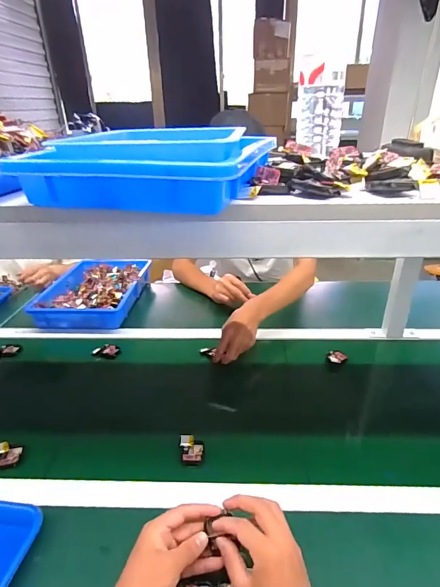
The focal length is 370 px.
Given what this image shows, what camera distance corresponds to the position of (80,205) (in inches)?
13.83

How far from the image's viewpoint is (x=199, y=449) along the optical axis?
1.915 ft

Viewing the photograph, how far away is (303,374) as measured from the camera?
2.915 feet

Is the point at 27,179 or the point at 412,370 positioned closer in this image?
the point at 27,179

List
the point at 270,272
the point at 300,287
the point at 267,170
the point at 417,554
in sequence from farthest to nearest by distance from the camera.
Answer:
the point at 270,272, the point at 300,287, the point at 417,554, the point at 267,170

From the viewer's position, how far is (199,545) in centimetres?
39.9

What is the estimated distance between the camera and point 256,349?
2.920 ft

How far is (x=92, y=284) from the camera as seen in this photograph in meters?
1.032

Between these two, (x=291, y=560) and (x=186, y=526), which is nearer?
(x=291, y=560)

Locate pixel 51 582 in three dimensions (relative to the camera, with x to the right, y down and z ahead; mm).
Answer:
(-207, 355, 433)

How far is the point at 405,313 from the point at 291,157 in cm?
54.7

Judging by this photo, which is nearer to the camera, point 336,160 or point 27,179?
point 27,179

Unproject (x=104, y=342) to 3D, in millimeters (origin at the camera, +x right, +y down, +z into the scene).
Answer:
(-266, 114, 845)

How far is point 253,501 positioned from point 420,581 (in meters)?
0.242

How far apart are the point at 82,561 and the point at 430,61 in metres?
0.984

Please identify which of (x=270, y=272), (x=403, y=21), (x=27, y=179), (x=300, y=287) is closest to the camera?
(x=27, y=179)

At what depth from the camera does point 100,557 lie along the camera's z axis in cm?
45.9

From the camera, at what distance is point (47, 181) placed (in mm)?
333

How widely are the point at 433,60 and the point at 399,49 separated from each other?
75.31 inches

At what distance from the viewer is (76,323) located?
92.1cm

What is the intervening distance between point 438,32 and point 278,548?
847 mm

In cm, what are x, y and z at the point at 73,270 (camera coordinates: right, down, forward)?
(-46.0, -7.1, 116.7)

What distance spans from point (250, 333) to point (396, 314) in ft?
1.143
